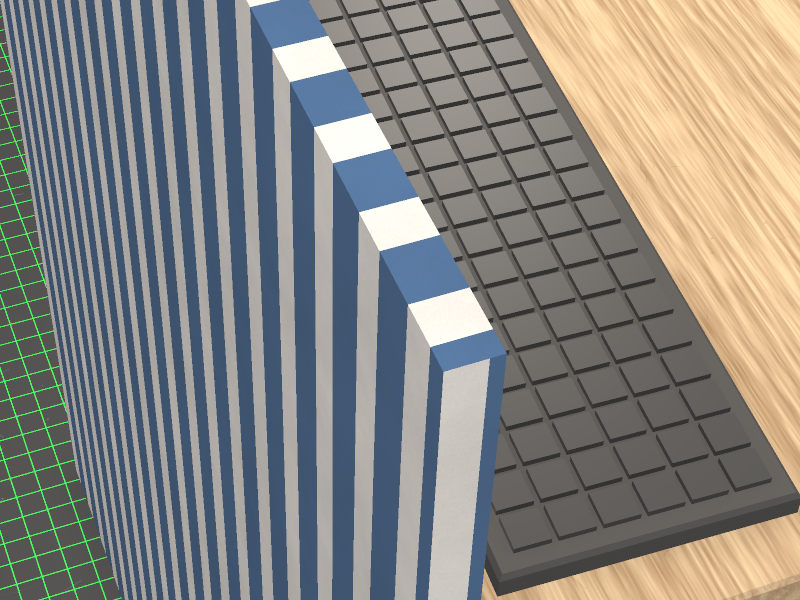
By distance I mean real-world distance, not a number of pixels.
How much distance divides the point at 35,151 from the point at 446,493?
86.3 cm

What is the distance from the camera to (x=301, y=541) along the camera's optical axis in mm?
834

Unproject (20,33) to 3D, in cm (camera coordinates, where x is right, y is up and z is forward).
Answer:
(-25.5, 17.9, 130.5)

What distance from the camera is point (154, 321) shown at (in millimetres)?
1071

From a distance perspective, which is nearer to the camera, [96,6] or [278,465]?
[278,465]

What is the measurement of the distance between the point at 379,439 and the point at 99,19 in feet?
1.316

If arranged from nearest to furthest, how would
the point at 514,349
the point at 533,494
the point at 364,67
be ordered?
the point at 533,494 < the point at 514,349 < the point at 364,67

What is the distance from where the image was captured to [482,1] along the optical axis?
0.970 meters

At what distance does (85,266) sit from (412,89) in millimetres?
443

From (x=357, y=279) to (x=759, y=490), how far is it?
0.764ft

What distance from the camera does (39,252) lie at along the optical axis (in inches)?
76.94

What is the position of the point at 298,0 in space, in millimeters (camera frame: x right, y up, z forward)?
(-35, 103, 670)

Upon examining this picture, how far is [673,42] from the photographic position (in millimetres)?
979

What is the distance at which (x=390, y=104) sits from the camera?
0.922 metres

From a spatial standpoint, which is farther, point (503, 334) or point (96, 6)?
point (96, 6)

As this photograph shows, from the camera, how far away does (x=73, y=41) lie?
1082mm

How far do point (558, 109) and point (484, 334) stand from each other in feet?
1.215

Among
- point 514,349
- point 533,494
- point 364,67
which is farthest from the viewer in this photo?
point 364,67

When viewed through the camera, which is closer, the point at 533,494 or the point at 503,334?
the point at 533,494

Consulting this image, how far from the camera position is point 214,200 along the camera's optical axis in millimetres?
817

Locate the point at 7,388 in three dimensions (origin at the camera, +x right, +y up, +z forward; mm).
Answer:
(-371, -84, 1836)

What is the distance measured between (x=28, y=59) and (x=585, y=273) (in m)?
0.580

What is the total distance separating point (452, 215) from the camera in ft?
2.854
